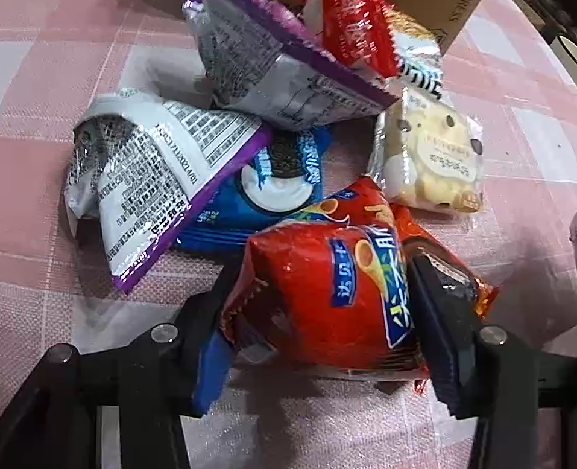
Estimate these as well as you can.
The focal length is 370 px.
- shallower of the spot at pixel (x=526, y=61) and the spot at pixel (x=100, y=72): the spot at pixel (x=100, y=72)
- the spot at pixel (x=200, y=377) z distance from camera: 75 mm
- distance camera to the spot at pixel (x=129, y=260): 107 mm
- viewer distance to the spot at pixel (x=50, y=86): 167 mm
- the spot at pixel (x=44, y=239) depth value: 138 mm
